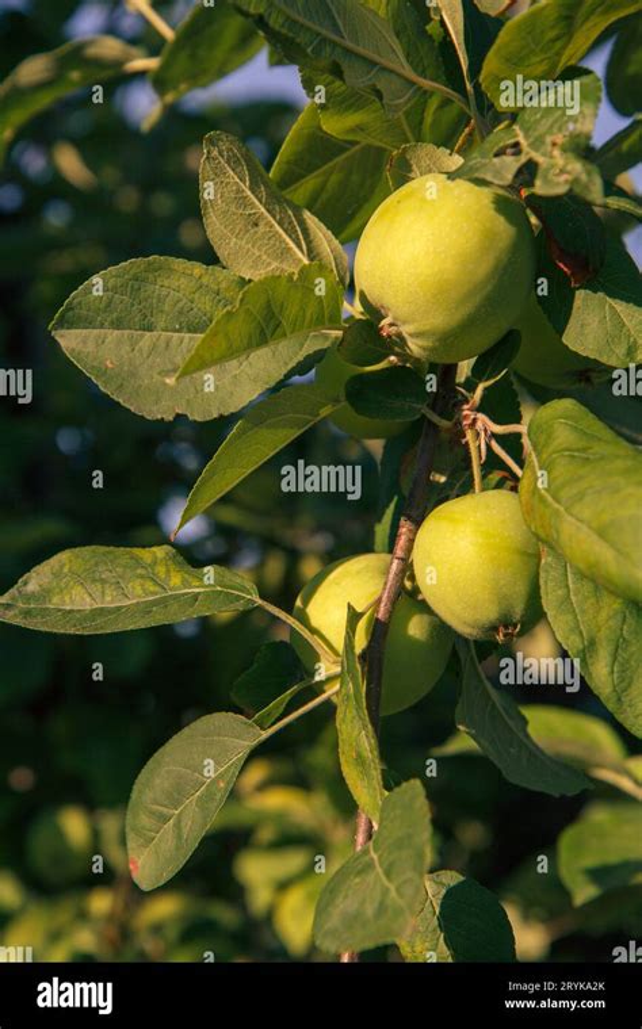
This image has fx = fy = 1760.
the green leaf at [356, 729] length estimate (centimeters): 7.2
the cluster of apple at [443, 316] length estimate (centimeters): 17.8
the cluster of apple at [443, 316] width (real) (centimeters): 8.7
